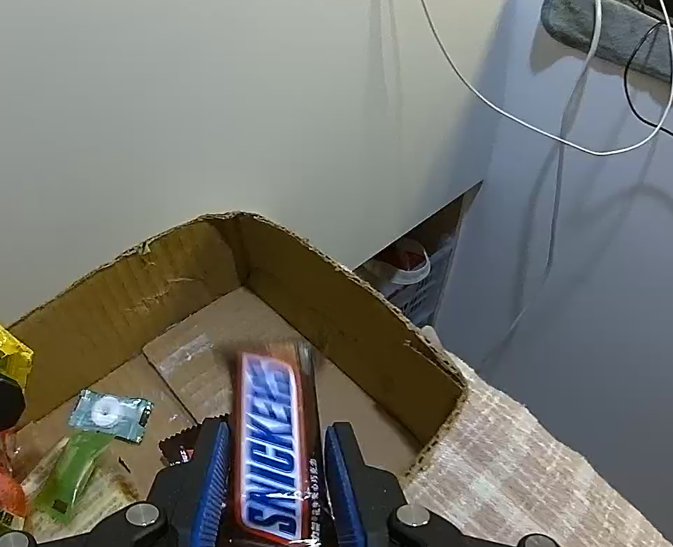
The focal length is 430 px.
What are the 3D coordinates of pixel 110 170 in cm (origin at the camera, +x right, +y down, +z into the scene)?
(-12.7, -6.3, 21.8)

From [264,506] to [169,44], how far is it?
0.23m

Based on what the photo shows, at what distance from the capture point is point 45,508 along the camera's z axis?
128mm

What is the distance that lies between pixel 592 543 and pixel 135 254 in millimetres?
286

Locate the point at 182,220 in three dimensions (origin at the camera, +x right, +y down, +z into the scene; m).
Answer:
(-0.103, -0.037, 0.278)

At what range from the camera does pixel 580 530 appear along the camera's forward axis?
164 millimetres

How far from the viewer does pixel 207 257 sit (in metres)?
0.24

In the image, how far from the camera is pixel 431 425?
18.3 cm

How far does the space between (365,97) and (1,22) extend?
280 millimetres

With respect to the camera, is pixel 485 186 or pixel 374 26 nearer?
pixel 374 26

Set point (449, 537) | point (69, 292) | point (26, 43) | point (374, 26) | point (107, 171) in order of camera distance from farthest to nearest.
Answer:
1. point (374, 26)
2. point (107, 171)
3. point (69, 292)
4. point (26, 43)
5. point (449, 537)

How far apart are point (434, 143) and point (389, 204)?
0.299 feet

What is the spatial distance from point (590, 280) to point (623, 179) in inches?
6.53

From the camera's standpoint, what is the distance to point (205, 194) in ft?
0.92

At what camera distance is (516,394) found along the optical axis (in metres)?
0.77

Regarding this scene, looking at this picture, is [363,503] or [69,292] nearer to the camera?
[363,503]

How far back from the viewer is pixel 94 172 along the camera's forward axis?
0.694ft

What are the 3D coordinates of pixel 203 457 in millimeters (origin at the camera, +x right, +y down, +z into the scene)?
(-30, 42, 90)

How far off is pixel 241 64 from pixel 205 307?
0.514 ft

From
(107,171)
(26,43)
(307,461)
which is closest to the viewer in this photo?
(307,461)

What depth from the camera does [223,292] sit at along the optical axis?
0.26 meters

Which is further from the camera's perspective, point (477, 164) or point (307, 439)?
point (477, 164)

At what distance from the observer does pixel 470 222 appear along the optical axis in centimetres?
69.3
